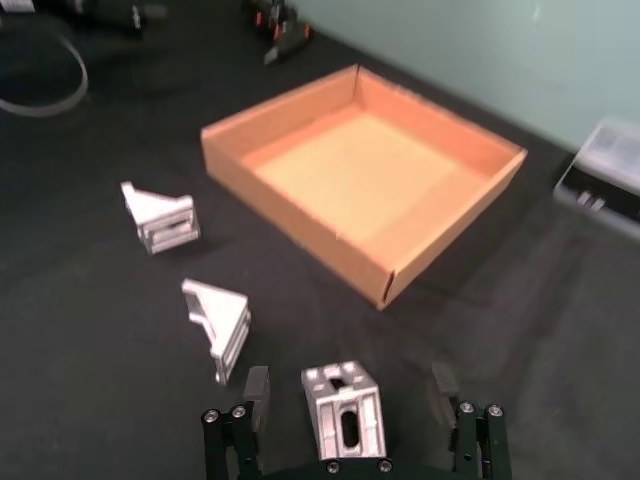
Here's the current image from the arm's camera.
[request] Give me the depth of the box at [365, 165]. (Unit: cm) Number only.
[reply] 37.9
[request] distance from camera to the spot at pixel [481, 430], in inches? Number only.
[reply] 5.2
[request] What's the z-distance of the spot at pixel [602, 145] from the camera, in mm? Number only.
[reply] 355
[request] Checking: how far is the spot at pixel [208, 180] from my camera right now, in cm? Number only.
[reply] 34.5
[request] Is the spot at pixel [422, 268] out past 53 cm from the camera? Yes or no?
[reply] no
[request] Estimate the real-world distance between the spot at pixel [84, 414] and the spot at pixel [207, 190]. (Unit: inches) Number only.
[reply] 7.4
